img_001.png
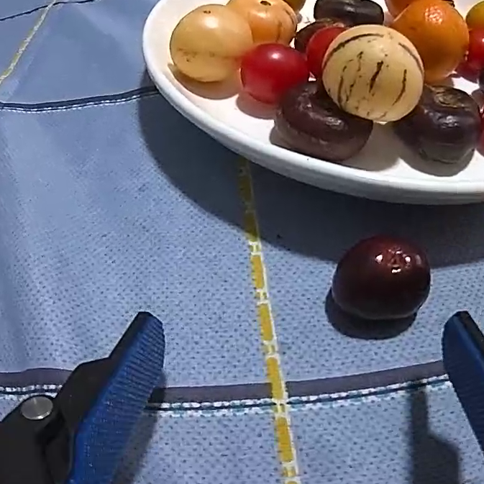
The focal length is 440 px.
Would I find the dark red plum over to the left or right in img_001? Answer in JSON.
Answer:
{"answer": "right"}
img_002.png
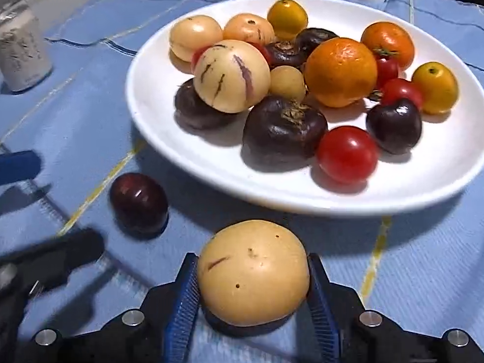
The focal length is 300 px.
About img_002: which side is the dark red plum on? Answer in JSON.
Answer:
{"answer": "left"}
